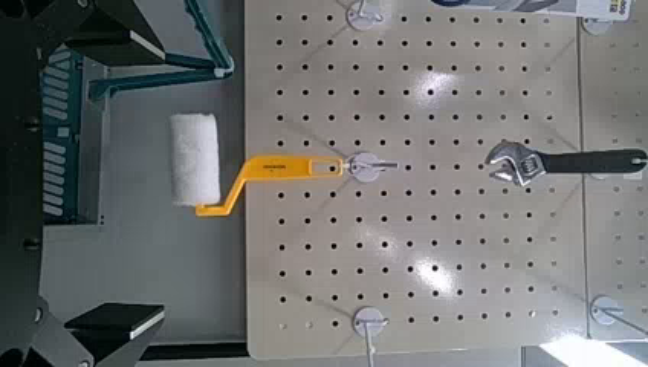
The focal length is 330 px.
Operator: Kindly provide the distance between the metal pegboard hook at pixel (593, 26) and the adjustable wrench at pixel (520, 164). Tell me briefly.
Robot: Straight line: 24.7 cm.
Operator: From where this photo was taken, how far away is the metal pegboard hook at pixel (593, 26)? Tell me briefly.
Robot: It's about 39.3 cm away.
